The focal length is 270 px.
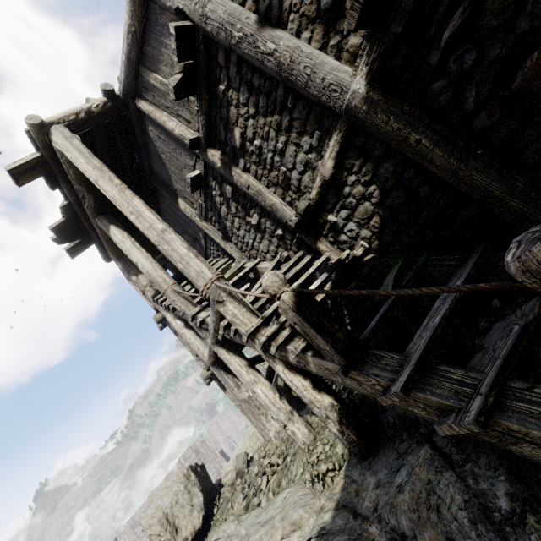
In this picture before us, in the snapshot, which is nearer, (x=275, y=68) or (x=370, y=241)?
(x=275, y=68)

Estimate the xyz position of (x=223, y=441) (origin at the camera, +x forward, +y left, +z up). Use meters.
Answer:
(50.06, 8.68, -31.68)

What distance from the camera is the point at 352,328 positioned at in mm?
6023

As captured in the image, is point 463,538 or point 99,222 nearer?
point 463,538

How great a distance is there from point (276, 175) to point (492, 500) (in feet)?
15.7

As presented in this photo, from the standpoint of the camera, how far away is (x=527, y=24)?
210 centimetres

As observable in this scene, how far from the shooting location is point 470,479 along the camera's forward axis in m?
2.09

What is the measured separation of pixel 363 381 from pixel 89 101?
8110 mm

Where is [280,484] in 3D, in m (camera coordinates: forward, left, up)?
(5.62, -0.20, -4.45)

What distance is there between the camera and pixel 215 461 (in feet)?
95.1

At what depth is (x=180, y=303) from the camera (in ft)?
21.3

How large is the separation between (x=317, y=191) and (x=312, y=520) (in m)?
4.84

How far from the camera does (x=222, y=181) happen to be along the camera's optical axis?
247 inches

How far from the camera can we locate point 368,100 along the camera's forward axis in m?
3.04

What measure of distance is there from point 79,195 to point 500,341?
8.60m

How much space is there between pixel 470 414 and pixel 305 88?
12.4 ft

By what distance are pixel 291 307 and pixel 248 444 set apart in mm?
9799

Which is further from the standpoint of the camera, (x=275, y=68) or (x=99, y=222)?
(x=99, y=222)

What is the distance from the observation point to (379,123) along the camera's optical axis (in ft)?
10.1

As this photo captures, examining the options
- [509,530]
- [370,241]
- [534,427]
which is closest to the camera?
[534,427]

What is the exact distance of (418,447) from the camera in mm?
2895

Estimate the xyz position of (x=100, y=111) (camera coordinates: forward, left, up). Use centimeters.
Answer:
(643, 405, 379)

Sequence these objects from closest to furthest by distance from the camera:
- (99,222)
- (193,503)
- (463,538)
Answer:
(463,538) < (99,222) < (193,503)
